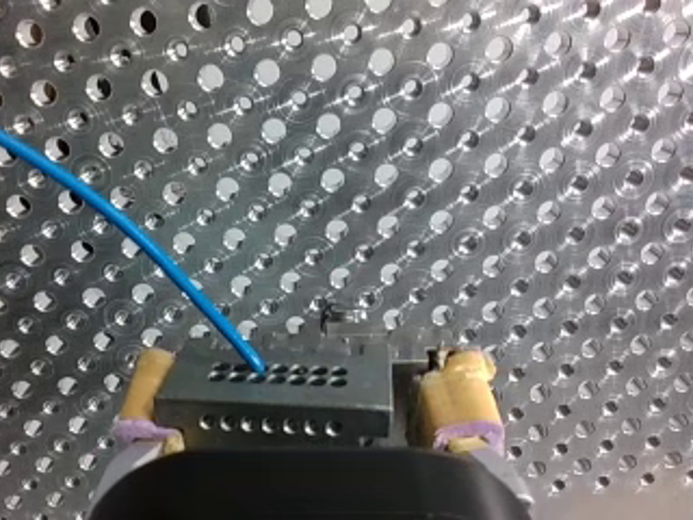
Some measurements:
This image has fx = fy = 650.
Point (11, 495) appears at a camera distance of 0.291 metres.
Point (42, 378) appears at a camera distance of 0.270 metres.
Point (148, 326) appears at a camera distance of 0.263 metres.
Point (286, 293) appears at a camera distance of 0.261 metres.
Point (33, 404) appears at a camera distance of 0.274 metres.
